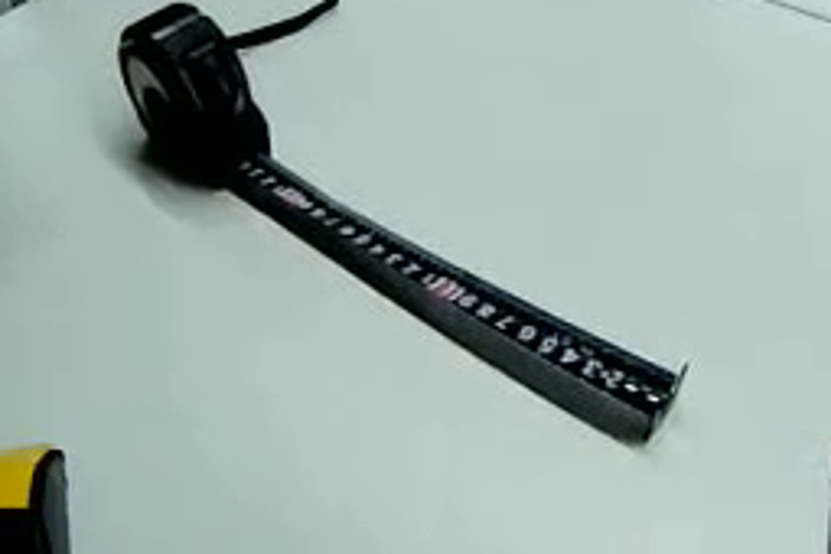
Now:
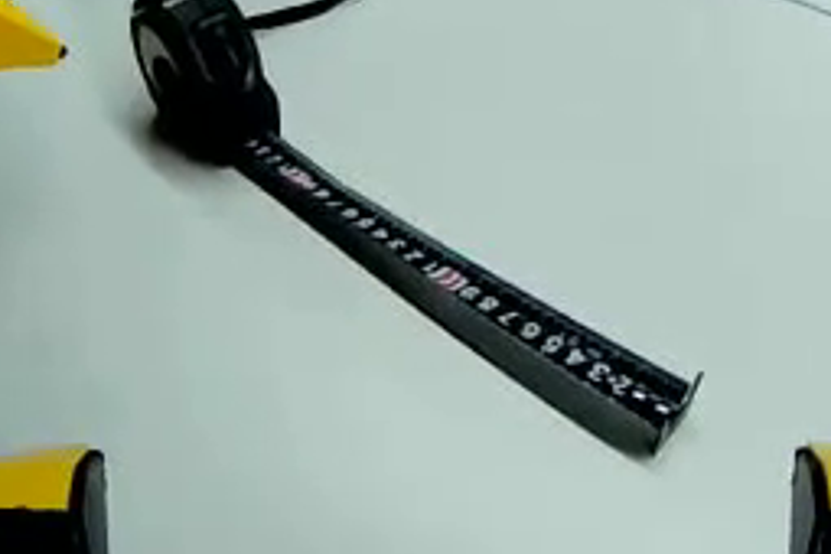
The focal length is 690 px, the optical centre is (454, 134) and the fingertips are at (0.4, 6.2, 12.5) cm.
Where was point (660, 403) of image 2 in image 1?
[651, 394]
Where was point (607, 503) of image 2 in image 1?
[600, 493]
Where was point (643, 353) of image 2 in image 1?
[631, 349]
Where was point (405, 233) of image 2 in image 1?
[401, 247]
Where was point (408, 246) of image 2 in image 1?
[405, 259]
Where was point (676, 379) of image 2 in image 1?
[664, 371]
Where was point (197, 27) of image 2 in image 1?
[186, 57]
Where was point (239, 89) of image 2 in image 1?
[229, 114]
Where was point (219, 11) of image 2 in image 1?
[208, 41]
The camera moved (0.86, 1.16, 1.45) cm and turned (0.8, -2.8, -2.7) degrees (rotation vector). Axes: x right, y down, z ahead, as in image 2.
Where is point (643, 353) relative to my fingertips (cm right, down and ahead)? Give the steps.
In image 1: (631, 349)
Lens distortion: significant, but it mostly cancels in the depth
Without the rotation = (631, 349) rotated by (-0.8, 2.8, 2.7) degrees = (658, 372)
Disparity in y = 372 - 353 = 19 px
Pixels from centre = 372 - 134 = 238 px
Depth = (focal length * move down - pixels from centre * move ahead) / disparity = (690 * 1.16 - 238 * 1.45) / 19 = (800.4 - 345.1) / 19 = 455.3 / 19 = 24.0 cm
Right of the camera ≈ 7.0 cm
Down from the camera ≈ 8.1 cm
From the fingertips = (right, down, depth) - fingertips = (7.0, 8.1, 24.0) - (0.4, 6.2, 12.5) = (6.6, 1.9, 11.5) cm
Between the fingers? no
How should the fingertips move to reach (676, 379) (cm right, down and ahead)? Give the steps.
In image 1: (664, 371)
Lens distortion: too large to triangulate
Estimated depth ≈ 21.3 cm
Right of the camera ≈ 7.4 cm
Down from the camera ≈ 8.2 cm
From the fingertips = (right, down, depth) - fingertips = (7.4, 8.2, 21.3) - (0.4, 6.2, 12.5) = (7.0, 2.0, 8.8) cm
Between the fingers? no
